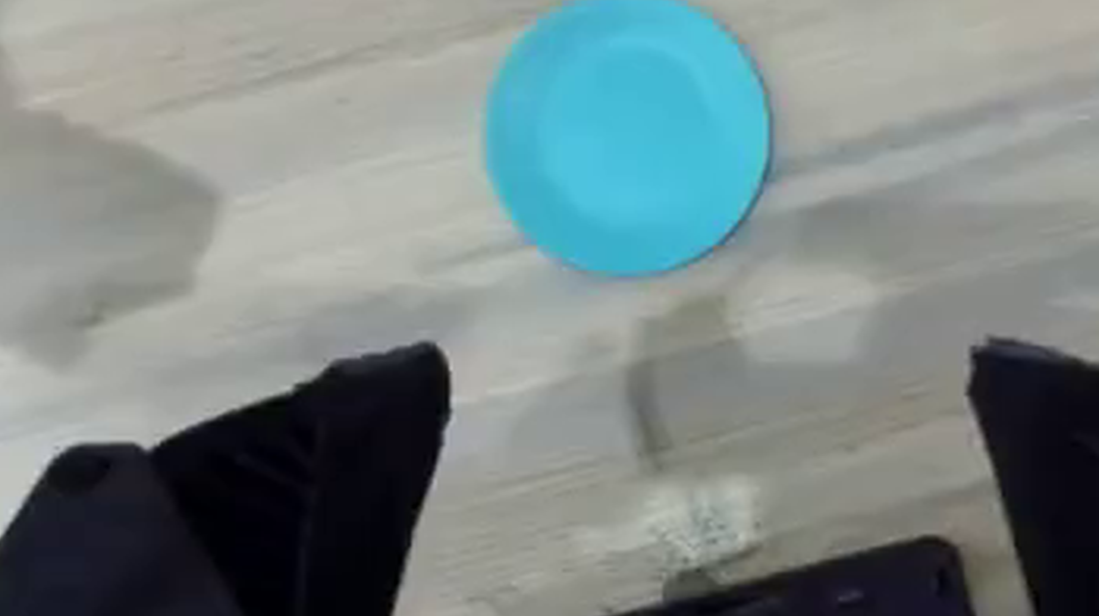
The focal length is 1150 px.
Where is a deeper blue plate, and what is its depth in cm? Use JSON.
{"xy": [629, 117], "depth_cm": 46.5}
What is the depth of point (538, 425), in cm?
46.8
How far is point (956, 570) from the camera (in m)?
0.456
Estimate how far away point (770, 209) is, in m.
0.468
